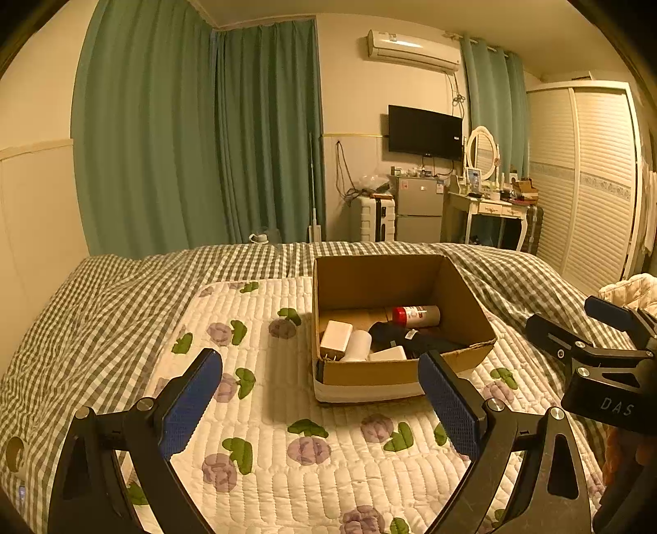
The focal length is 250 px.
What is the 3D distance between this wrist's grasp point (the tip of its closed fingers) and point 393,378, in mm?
160

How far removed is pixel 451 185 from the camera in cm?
197.6

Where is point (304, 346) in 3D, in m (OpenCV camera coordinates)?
(-0.021, 0.100, 0.376)

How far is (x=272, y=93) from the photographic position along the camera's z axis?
69.60 inches

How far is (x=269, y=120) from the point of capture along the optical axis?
74.71 inches

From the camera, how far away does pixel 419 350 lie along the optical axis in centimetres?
32.1

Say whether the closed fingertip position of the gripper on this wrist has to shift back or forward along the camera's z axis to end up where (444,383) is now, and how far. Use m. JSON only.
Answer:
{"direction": "back", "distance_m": 0.049}

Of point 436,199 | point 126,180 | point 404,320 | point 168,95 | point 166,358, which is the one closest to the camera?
point 166,358

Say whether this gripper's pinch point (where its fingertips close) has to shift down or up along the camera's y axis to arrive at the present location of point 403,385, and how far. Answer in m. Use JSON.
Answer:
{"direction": "down", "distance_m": 0.088}

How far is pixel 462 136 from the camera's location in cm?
180.6

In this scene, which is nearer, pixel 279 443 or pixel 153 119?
pixel 279 443

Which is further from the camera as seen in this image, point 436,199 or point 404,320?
point 436,199

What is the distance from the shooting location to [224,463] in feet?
0.658

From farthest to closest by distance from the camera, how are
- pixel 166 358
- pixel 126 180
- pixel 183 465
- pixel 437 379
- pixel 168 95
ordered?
pixel 168 95 → pixel 126 180 → pixel 166 358 → pixel 183 465 → pixel 437 379

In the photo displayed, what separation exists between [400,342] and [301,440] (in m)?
0.192

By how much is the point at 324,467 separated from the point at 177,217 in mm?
1524

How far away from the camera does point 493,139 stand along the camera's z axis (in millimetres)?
1724

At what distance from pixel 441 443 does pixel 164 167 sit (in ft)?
5.250

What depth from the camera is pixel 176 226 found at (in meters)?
1.330

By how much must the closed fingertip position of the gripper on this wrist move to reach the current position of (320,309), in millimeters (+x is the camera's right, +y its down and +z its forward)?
(4, 14, 303)

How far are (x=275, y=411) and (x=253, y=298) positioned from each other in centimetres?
23.3

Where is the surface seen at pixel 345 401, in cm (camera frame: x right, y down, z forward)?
(3.4, 14.8, 28.4)

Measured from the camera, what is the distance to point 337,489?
186mm

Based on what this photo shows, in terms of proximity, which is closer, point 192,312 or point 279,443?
point 279,443

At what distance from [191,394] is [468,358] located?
0.289 m

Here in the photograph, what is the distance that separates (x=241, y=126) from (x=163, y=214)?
1.261 metres

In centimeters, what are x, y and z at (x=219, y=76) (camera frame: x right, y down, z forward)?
(-90.2, -187.0, 161.4)
